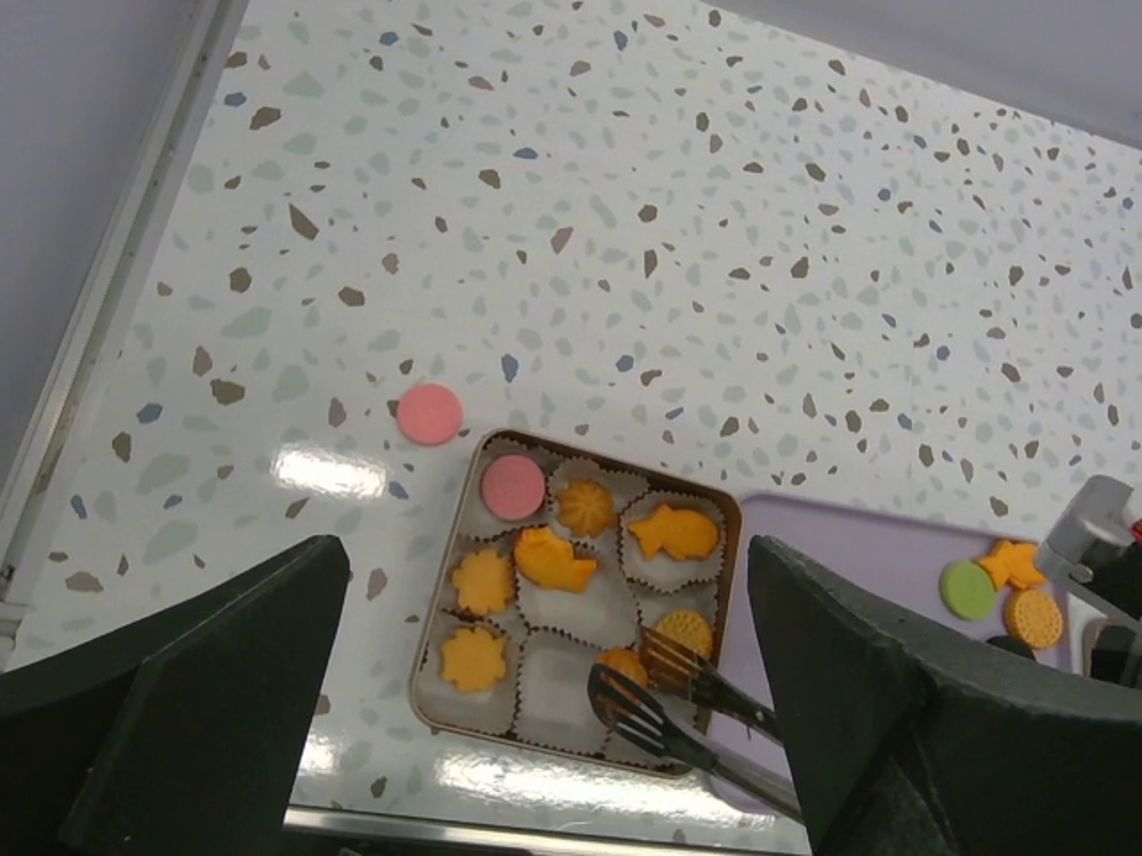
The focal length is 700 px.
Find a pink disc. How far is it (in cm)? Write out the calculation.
Pixel: (429, 411)
Opposite edges: (397, 414), (461, 414)
Span in pixels = 461 - 397 = 64 px
True span ≈ 4.4 cm
Depth = focal length · true span / span in pixels = 700 · 4.4 / 64 = 48.1 cm
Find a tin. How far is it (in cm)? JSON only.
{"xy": [441, 598], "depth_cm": 45.0}
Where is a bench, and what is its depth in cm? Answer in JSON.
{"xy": [750, 214], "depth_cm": 59.7}
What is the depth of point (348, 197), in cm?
51.7
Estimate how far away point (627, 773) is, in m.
0.459
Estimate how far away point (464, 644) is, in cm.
43.8
